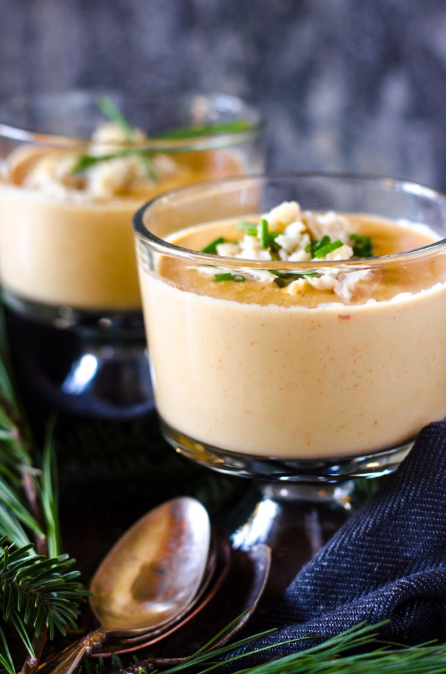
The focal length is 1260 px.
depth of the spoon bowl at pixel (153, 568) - 0.36 m
